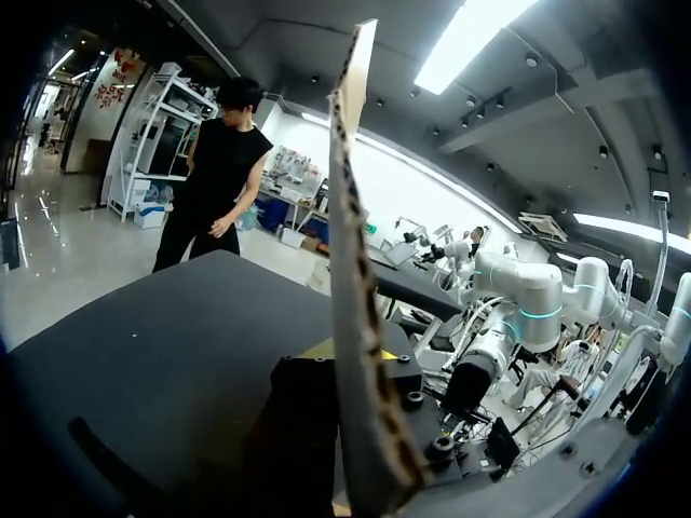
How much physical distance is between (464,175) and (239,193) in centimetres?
466.2

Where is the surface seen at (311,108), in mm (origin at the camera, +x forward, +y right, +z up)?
(3975, -739, 2983)

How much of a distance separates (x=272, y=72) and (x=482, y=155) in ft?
15.530

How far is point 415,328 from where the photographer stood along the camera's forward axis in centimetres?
207.1

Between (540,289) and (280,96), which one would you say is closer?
(540,289)

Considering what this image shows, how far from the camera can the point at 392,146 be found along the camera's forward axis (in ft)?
13.744

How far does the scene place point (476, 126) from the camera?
2.572 metres

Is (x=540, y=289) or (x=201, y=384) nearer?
(x=201, y=384)

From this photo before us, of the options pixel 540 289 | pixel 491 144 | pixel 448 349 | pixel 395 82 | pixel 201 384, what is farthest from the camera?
pixel 491 144

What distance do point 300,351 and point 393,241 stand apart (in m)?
4.612

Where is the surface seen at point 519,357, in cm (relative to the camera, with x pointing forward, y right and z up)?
(215.4, 230.4, -139.9)

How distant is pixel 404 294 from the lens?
132.7 centimetres

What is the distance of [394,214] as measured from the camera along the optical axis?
4.816 meters

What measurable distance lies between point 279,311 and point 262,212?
4.124 m

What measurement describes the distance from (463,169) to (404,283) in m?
4.071

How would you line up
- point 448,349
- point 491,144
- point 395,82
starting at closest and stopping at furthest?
point 448,349
point 395,82
point 491,144

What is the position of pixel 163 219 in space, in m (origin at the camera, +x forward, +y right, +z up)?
(2.257, -2.416, 0.442)

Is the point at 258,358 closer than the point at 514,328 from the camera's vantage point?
Yes

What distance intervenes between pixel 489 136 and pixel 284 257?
3.603m

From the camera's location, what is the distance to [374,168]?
4646 mm

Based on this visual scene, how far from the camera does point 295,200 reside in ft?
13.796

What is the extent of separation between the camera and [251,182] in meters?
1.079

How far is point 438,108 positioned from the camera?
311.2cm
